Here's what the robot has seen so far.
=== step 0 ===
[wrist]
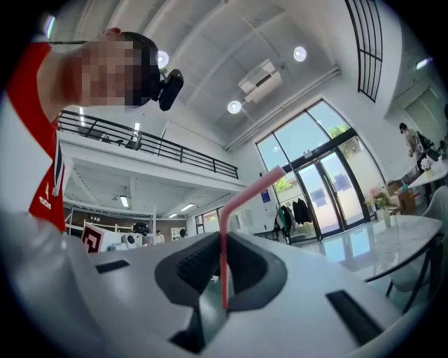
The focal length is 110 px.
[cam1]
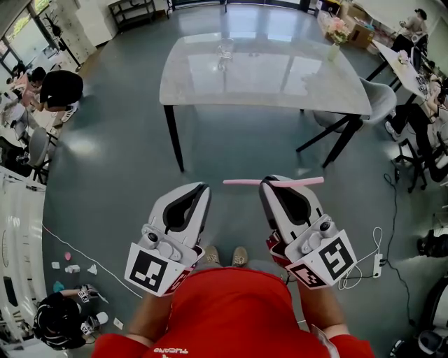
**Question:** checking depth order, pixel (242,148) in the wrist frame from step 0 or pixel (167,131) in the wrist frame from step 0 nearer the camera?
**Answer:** pixel (167,131) in the wrist frame from step 0

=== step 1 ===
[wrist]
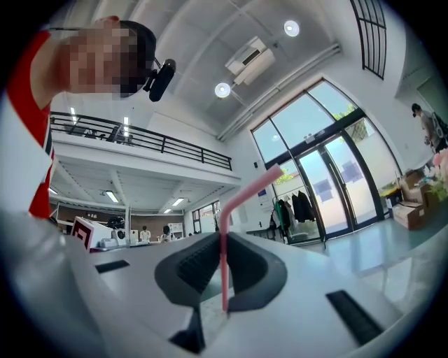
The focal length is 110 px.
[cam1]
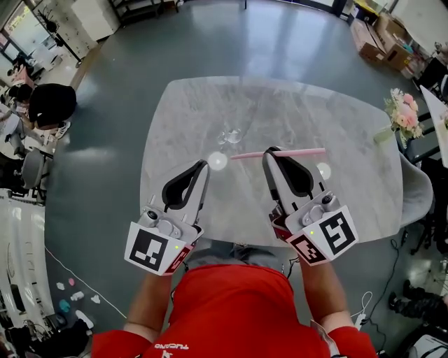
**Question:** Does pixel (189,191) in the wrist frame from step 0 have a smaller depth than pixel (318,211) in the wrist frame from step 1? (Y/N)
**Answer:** N

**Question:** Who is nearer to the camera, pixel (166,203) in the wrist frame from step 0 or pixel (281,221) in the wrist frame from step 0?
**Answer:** pixel (281,221) in the wrist frame from step 0

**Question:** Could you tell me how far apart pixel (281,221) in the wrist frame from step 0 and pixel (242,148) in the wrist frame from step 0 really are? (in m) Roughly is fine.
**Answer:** about 3.4 metres

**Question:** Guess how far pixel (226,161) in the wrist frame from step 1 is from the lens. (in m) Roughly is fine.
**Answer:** about 4.2 metres

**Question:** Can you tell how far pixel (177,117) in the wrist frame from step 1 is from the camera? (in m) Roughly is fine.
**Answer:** about 3.6 metres

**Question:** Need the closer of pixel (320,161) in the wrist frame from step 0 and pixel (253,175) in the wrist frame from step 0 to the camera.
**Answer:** pixel (320,161) in the wrist frame from step 0

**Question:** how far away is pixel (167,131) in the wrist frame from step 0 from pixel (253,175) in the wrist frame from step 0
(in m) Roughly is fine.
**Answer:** about 3.6 metres

